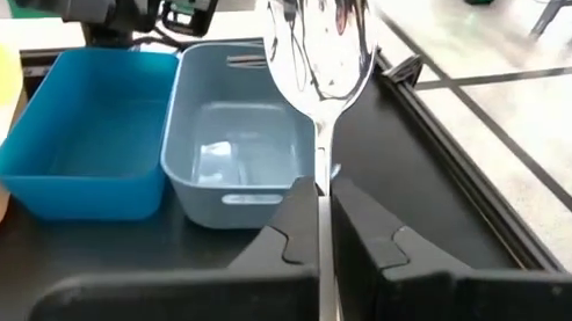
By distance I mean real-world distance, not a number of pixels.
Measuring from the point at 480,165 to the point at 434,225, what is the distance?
1.422m

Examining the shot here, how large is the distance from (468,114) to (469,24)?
109.6cm

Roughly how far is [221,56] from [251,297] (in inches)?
16.66

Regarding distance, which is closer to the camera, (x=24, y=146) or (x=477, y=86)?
(x=24, y=146)

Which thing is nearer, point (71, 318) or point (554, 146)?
point (71, 318)

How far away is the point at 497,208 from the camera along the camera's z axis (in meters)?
0.389

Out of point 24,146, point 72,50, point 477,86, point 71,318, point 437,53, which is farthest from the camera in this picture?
point 437,53

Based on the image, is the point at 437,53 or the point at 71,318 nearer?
the point at 71,318

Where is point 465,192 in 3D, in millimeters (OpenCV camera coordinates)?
(199, 36, 416)

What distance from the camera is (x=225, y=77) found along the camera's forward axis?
44.8 centimetres

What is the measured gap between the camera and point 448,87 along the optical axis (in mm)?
2023

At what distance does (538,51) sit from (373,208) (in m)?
2.960

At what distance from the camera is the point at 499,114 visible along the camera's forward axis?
1.896 metres

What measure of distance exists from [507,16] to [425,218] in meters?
3.051

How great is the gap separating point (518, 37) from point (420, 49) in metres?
0.823

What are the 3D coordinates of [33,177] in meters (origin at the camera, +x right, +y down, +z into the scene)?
(-0.200, 0.014, 0.294)

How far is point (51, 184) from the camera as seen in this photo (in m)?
0.301

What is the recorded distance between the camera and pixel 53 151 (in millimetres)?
382

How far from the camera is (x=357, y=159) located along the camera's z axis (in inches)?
17.23

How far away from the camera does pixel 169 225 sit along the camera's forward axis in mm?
351

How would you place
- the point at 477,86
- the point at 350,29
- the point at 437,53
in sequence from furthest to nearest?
the point at 437,53 > the point at 477,86 > the point at 350,29

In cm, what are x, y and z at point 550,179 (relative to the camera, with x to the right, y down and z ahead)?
(112.9, 7.9, 159.7)

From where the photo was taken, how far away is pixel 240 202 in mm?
310
